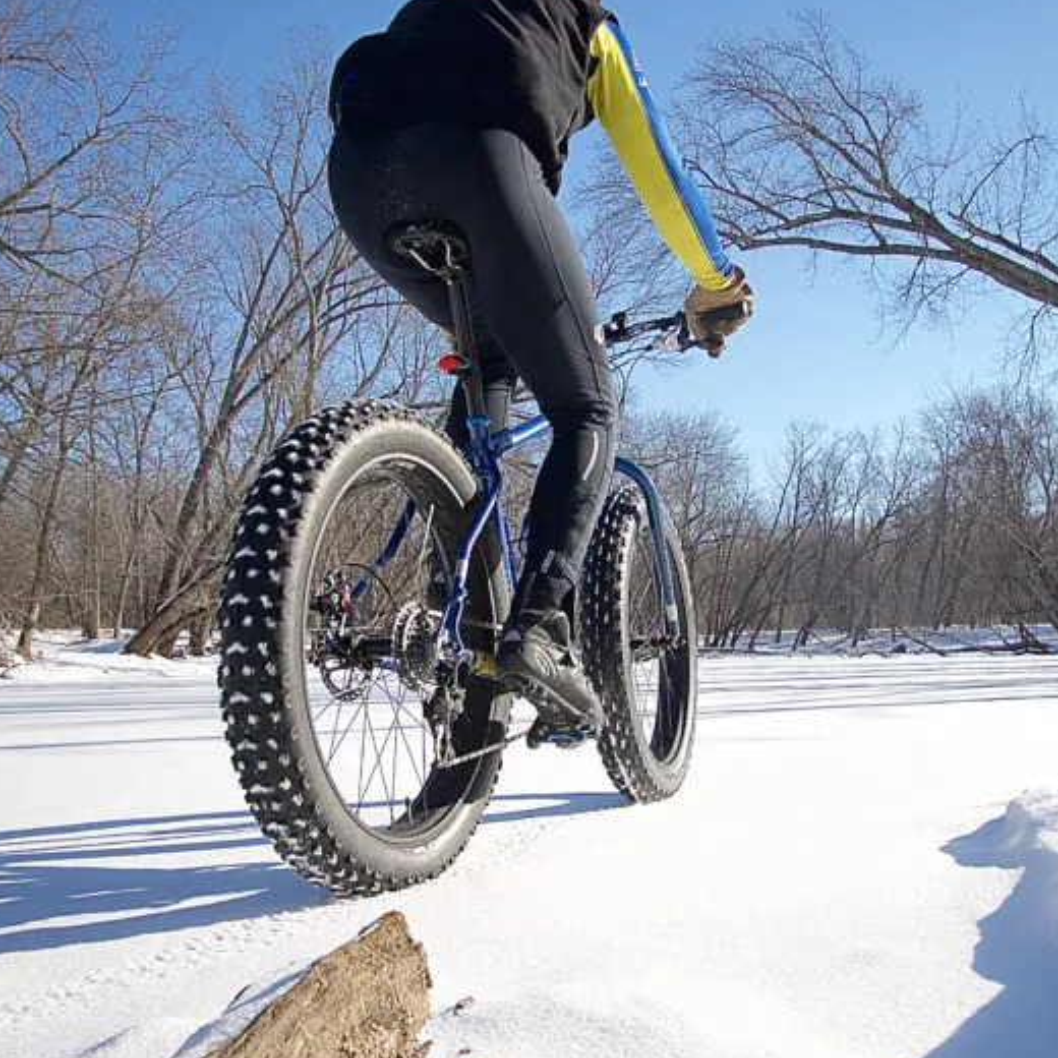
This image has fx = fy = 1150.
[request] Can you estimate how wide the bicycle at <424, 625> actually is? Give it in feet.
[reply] Roughly 3 feet
